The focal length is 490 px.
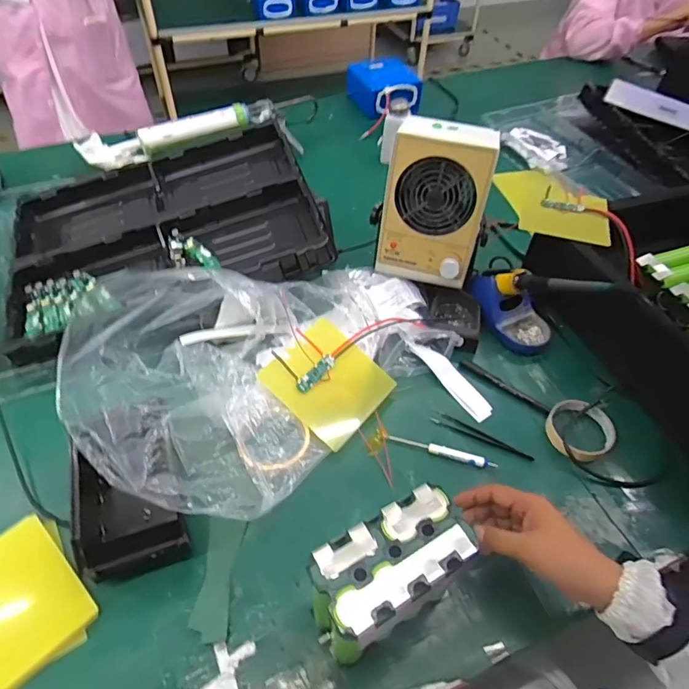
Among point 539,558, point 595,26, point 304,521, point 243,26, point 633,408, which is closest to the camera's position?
point 539,558

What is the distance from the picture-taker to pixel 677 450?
0.634 m

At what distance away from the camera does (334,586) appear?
1.257ft

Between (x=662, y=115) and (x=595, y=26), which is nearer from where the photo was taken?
(x=662, y=115)

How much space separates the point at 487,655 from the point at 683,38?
1660mm

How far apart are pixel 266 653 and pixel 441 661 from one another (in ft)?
0.554

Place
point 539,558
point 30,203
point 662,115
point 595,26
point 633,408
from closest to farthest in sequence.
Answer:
point 539,558 → point 633,408 → point 30,203 → point 662,115 → point 595,26

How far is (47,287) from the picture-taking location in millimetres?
715

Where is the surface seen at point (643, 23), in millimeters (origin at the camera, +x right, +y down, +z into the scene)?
(734, -789, 1194)

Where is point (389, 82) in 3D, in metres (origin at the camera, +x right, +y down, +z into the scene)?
(0.101, -0.594, 1.105)

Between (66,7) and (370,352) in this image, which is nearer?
(370,352)

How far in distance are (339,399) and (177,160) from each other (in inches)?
20.29

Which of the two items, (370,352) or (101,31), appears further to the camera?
(101,31)

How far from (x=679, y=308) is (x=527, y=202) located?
274 mm

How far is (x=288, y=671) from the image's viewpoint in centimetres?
45.7

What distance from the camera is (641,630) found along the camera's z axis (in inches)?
16.18

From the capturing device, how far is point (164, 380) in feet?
1.985

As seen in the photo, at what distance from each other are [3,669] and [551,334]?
2.484 feet

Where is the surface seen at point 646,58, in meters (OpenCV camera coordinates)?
(0.842, -0.797, 1.358)

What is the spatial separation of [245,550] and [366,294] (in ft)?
1.354

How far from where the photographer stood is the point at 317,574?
1.274ft

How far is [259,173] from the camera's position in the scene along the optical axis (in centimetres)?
81.8

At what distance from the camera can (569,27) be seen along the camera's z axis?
1276mm
